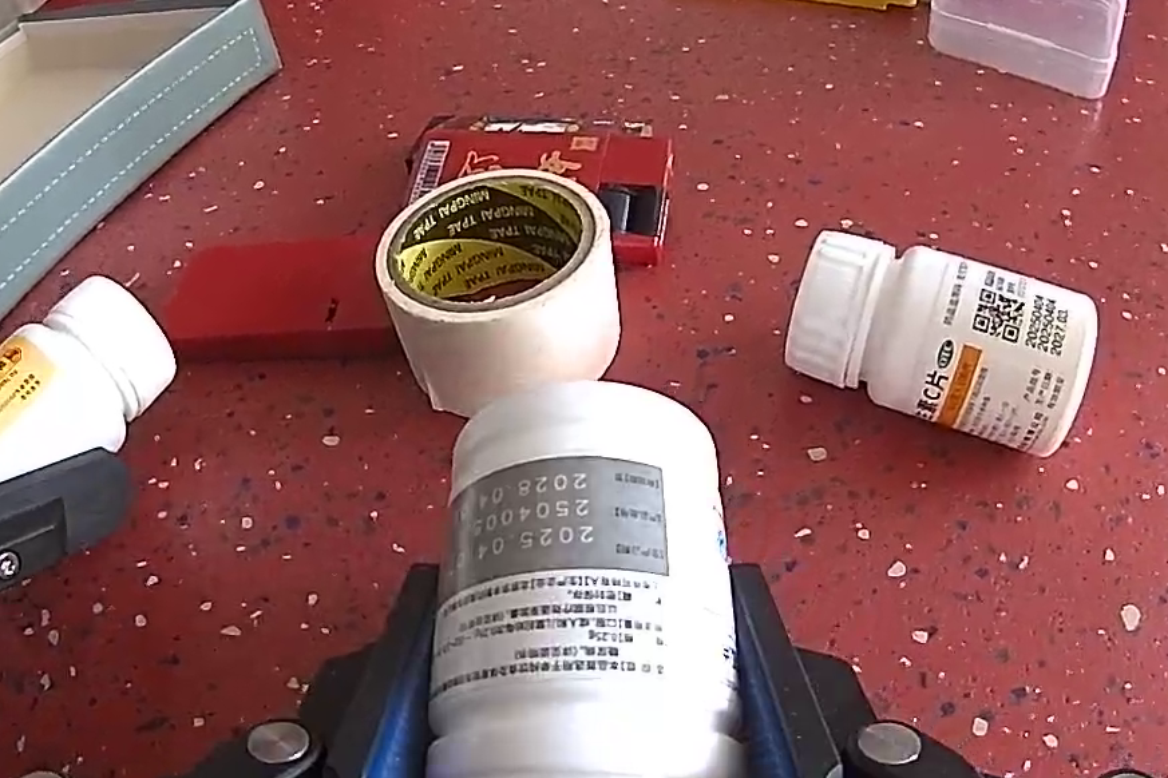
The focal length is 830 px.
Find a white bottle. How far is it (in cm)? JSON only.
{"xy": [961, 344], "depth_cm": 13.5}
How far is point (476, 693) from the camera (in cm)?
8.6
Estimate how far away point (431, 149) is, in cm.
21.0
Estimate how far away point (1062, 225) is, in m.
0.197
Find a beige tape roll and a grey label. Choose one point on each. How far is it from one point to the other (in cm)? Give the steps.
Beige tape roll: pixel (493, 272), depth: about 18.7 cm
Grey label: pixel (559, 512), depth: about 9.6 cm
Difference in the image plane: about 4.4 cm
Depth difference = 18.7 - 9.6 = 9.1 cm
Total distance = sqrt(difference in the image plane^2 + depth difference^2) = sqrt(4.4^2 + 9.1^2) = 10.1 cm
